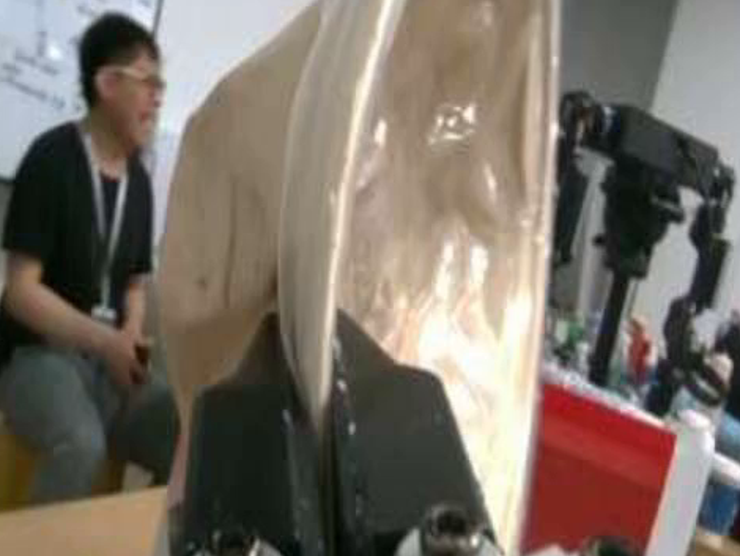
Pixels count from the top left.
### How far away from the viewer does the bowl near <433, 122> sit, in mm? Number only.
202

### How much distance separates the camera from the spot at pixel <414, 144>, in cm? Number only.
20.0

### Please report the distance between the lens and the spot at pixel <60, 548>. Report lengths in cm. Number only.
71.3

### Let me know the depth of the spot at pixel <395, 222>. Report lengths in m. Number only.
0.201

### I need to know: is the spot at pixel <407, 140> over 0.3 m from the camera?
No.

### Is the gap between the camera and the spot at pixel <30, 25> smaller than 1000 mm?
No.

